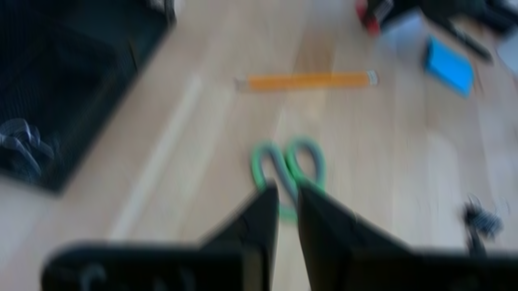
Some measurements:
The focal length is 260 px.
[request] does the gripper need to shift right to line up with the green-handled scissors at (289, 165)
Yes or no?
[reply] yes
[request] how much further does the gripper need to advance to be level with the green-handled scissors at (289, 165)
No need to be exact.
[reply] 5 inches
